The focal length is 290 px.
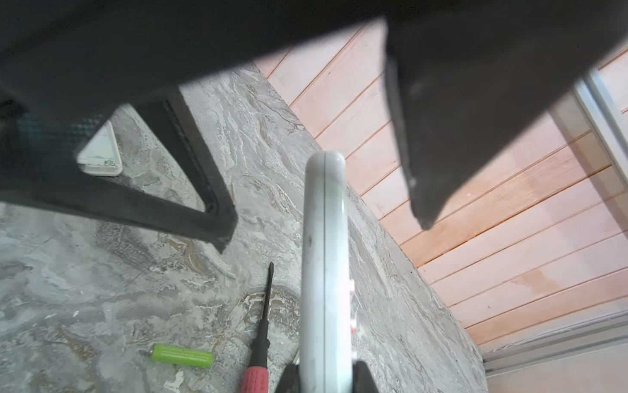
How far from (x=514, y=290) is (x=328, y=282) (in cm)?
66.9

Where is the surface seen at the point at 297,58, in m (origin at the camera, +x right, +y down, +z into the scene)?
(-0.030, -0.239, 0.550)

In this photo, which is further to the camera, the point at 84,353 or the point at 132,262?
the point at 132,262

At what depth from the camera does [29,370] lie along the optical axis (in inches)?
6.10

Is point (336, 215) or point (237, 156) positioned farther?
point (237, 156)

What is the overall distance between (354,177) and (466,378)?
1.368 ft

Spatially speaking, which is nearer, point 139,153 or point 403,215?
point 139,153

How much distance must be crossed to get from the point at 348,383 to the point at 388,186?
0.532 metres

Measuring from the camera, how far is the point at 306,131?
1.828ft

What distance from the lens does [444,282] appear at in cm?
62.2

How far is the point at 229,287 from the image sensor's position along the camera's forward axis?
26.7 cm

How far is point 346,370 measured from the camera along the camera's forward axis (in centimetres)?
7.8

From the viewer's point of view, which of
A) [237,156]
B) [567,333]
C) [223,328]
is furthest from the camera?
[567,333]

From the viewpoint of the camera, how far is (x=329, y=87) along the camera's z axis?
0.552 metres

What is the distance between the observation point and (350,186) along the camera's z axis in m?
0.577

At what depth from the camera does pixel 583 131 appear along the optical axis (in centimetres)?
45.8

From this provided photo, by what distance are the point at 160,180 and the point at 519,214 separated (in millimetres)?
593

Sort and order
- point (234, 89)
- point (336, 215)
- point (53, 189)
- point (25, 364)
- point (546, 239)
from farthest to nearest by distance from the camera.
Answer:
point (546, 239) → point (234, 89) → point (25, 364) → point (336, 215) → point (53, 189)

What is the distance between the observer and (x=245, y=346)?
248 mm

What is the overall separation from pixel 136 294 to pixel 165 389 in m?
0.066

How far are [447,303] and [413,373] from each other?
0.957ft

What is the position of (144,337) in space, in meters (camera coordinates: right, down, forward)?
(-0.118, 0.093, 0.200)

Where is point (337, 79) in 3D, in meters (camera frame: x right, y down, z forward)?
(0.043, -0.200, 0.543)
